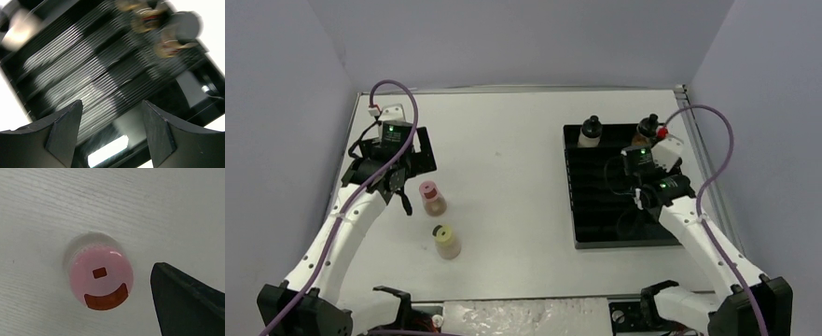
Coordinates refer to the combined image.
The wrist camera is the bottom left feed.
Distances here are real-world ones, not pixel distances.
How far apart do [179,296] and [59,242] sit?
0.234 m

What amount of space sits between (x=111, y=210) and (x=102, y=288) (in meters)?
0.123

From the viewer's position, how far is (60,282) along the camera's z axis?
13.53 inches

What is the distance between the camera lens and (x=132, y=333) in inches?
14.01

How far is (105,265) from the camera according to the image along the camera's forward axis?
0.790 ft

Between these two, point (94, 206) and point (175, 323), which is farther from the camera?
point (94, 206)

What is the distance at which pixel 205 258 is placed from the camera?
1.176ft

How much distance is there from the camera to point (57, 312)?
1.134ft

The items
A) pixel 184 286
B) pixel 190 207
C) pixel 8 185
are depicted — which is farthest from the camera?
pixel 190 207

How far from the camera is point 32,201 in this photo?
33.5 centimetres

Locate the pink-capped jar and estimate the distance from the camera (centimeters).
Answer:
(99, 279), 24.1 centimeters

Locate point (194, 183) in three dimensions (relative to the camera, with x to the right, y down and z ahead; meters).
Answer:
(0.082, -0.071, 0.351)

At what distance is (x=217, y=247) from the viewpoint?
359mm

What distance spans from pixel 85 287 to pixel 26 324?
133mm

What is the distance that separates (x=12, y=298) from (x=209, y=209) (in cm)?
22.1

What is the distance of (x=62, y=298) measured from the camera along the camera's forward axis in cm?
34.5

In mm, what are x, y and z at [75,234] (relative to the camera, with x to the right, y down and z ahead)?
(-38, -18, 342)
